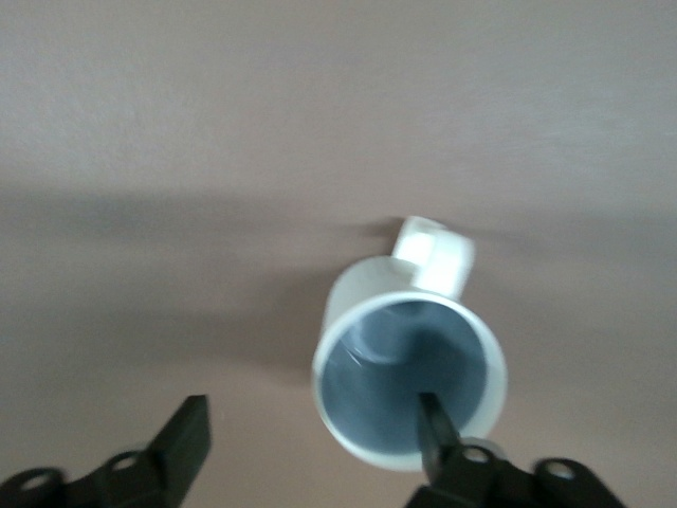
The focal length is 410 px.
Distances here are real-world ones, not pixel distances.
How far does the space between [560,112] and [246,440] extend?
296 mm

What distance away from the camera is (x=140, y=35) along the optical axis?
0.236 m

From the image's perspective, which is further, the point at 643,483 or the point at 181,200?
the point at 643,483

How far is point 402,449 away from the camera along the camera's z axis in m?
0.182

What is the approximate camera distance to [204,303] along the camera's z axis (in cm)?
26.9

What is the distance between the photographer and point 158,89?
0.242m

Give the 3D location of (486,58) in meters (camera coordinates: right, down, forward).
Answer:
(0.084, -0.114, 0.235)

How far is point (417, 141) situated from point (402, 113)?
0.018m

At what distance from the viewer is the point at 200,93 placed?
243mm

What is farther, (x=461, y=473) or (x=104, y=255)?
(x=104, y=255)

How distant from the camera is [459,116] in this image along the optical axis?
0.242 metres

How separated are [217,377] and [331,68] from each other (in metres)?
0.212

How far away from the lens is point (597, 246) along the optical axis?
25.6 cm

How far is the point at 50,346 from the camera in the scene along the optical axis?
10.91 inches

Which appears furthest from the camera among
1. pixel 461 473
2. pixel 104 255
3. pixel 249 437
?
pixel 249 437

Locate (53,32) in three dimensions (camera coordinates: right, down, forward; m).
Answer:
(-0.168, -0.130, 0.237)

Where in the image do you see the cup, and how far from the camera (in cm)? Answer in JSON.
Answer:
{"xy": [407, 372], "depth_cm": 24.6}

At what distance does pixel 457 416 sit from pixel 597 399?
5.96 inches
